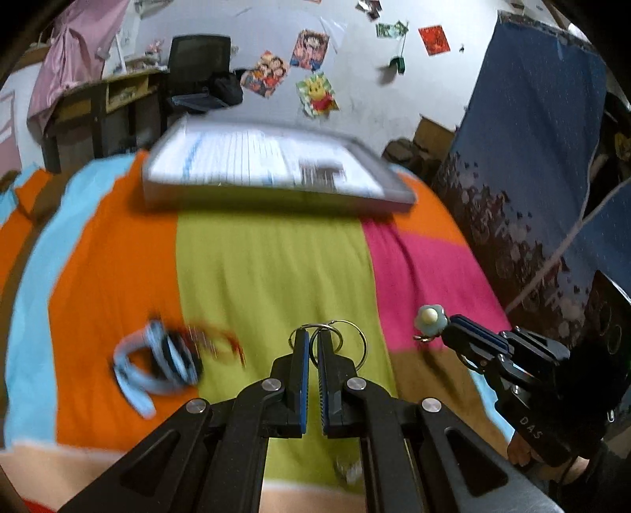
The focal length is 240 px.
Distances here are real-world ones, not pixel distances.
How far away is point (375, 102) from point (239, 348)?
7.856 feet

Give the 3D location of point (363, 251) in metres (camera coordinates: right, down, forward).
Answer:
(0.062, -0.029, 0.293)

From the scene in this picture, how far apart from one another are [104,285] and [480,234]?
120.6 centimetres

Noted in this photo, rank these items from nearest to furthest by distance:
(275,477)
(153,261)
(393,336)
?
(275,477) → (153,261) → (393,336)

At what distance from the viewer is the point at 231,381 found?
0.643 ft

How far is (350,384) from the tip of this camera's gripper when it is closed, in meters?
0.055

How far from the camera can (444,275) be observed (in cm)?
34.2

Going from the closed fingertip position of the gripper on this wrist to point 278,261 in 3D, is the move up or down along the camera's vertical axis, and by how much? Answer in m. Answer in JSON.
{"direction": "up", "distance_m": 0.049}

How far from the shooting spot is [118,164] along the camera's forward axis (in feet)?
1.261

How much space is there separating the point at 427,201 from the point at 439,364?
1.050 ft

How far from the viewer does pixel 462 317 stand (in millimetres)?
152

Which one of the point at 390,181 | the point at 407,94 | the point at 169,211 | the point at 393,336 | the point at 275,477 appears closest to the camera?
the point at 275,477

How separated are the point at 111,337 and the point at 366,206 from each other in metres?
0.324

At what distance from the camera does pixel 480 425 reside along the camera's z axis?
9.10 inches

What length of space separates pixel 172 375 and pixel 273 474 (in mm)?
128

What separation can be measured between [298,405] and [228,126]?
46.2 centimetres

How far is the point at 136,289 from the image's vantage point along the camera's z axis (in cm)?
18.8

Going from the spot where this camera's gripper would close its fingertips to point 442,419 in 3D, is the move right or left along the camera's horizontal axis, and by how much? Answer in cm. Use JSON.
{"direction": "right", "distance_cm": 4.0}

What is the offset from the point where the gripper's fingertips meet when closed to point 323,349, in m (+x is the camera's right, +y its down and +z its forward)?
(0.005, -0.002, -0.028)

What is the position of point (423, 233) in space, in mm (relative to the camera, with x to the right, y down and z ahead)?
(180, -68, 360)

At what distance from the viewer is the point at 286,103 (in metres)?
1.653

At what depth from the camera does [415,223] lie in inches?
14.35

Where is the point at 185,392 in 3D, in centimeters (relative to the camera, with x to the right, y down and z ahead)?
(-11.3, 10.5, 17.7)

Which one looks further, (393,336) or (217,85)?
(217,85)

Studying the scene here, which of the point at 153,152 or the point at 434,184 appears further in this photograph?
the point at 434,184

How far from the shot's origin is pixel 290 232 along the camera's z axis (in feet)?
0.869

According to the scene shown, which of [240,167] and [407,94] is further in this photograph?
[407,94]
